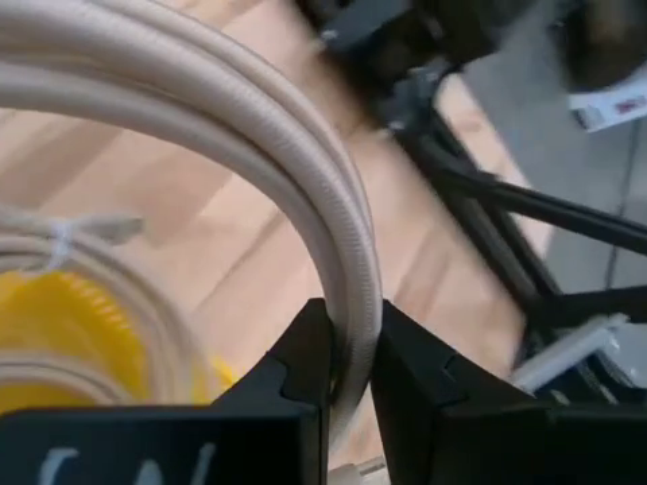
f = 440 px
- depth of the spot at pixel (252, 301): 32.4 cm
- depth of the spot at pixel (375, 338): 8.6 cm
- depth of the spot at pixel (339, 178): 8.2 cm
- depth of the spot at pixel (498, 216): 52.8 cm
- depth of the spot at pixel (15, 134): 24.9 cm
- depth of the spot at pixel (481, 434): 4.6 cm
